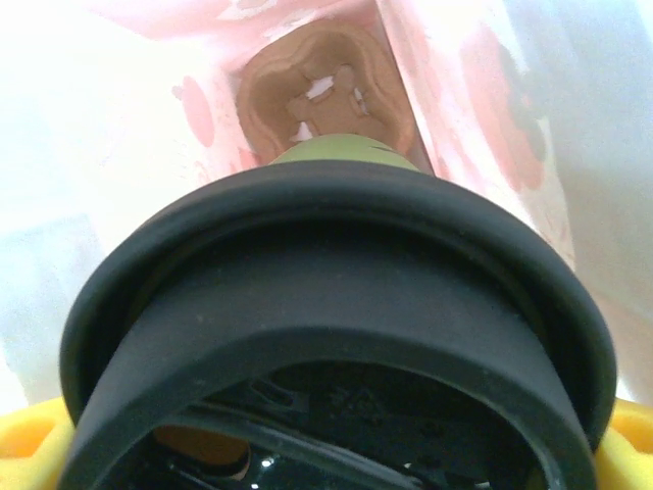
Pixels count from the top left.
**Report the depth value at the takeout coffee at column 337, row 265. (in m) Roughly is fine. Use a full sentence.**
The z-distance from the camera to the takeout coffee at column 337, row 265 is 0.06 m.

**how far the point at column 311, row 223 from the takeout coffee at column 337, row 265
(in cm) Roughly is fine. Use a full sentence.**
The takeout coffee at column 337, row 265 lies at a distance from the point at column 311, row 223 of about 1 cm.

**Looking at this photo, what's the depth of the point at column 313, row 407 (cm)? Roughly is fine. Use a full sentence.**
From the lens, the point at column 313, row 407 is about 7 cm away.

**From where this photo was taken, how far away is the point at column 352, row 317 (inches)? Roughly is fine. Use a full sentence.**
Looking through the camera, the point at column 352, row 317 is about 2 in away.

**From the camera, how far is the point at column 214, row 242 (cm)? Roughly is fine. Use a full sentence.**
Relative to the camera, the point at column 214, row 242 sits at a depth of 6 cm.

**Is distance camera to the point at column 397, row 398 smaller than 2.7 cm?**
no

